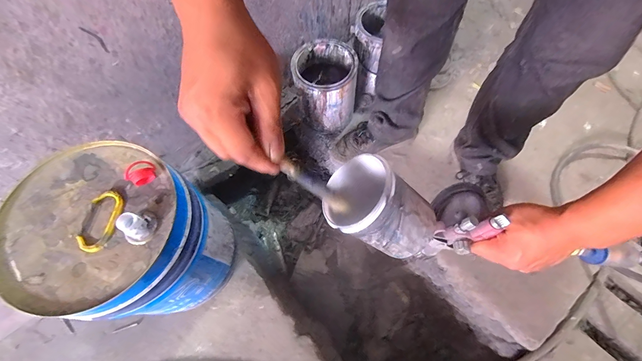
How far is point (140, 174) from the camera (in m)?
0.419
